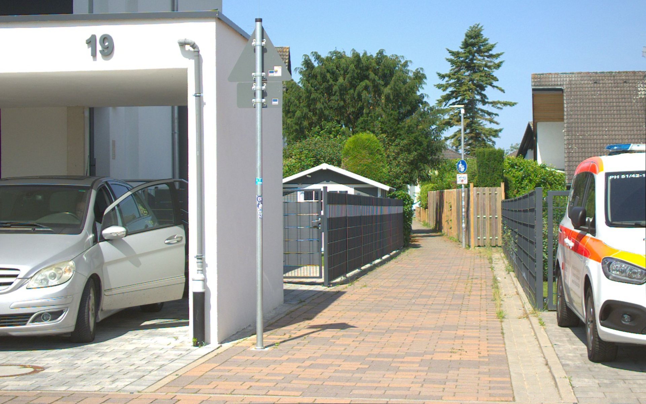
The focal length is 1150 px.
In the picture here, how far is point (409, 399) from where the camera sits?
25.9 feet

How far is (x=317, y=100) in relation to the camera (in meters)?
45.8

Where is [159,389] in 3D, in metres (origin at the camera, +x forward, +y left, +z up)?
(8.28, 1.16, -1.36)

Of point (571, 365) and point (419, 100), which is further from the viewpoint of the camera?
point (419, 100)

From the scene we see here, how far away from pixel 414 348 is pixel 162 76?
3.56 metres

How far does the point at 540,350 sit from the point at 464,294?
682 centimetres

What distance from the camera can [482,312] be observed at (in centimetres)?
1451

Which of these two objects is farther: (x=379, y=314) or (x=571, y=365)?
(x=379, y=314)

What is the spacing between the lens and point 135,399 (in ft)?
26.1

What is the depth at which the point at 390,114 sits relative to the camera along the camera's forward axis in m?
46.0

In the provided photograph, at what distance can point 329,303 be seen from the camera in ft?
49.6

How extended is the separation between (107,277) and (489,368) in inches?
150

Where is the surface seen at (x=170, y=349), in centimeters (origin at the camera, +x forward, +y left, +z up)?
(1040, 136, -136)

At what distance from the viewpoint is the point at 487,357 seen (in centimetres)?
1017

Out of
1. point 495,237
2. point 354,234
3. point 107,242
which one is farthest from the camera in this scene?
point 495,237

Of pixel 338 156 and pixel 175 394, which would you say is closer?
pixel 175 394

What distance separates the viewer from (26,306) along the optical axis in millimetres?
10037

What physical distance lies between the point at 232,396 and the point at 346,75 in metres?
39.4

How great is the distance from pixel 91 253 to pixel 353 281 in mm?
9033

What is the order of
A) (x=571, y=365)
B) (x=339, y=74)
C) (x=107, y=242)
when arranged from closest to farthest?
1. (x=571, y=365)
2. (x=107, y=242)
3. (x=339, y=74)

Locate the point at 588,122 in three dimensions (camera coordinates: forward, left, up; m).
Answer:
(57.53, -13.36, 3.76)

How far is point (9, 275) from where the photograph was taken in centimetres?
1008

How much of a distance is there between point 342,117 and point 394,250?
61.1 feet
